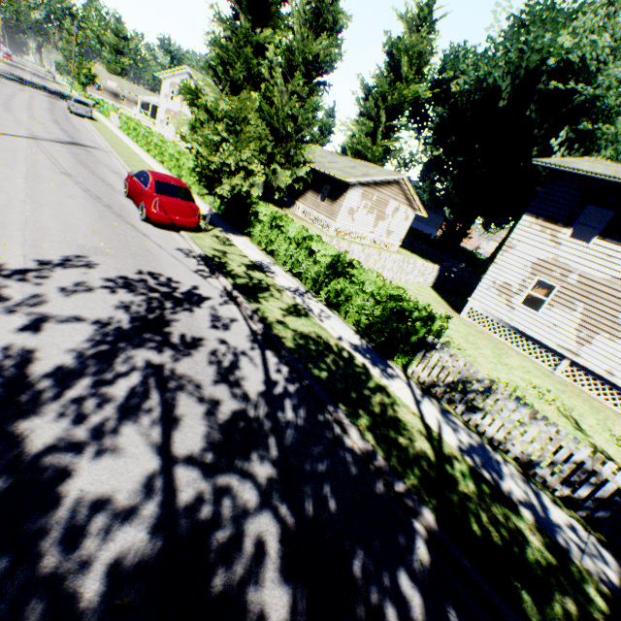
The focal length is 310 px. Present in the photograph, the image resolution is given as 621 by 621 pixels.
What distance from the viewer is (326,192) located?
3284cm

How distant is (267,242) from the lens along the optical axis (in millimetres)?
14016

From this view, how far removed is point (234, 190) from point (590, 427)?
15.0 metres

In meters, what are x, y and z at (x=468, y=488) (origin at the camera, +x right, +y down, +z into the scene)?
(2.76, 3.11, 5.43)

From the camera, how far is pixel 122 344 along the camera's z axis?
17.9 feet

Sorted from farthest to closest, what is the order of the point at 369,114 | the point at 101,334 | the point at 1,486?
the point at 369,114 > the point at 101,334 > the point at 1,486

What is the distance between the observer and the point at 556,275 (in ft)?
47.3

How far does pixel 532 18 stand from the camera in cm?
2062

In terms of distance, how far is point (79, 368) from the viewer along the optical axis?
4672mm

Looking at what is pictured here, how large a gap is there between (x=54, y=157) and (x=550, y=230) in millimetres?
23688

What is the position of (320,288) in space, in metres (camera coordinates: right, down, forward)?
(0.39, -0.83, 11.83)

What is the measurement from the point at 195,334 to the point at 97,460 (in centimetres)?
320

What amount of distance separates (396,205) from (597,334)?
19984 mm

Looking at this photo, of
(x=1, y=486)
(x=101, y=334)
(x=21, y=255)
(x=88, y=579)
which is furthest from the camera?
(x=21, y=255)

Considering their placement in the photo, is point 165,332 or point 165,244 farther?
point 165,244

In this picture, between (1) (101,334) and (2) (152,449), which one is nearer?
(2) (152,449)

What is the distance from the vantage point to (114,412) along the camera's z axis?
14.0 feet

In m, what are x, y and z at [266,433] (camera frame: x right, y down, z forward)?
(-0.70, 1.96, 4.96)

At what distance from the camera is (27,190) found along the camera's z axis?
9953 mm

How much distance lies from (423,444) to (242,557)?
13.1 ft

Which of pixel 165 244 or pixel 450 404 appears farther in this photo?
pixel 165 244

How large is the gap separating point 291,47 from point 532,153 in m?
19.8

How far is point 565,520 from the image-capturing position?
5.66 m
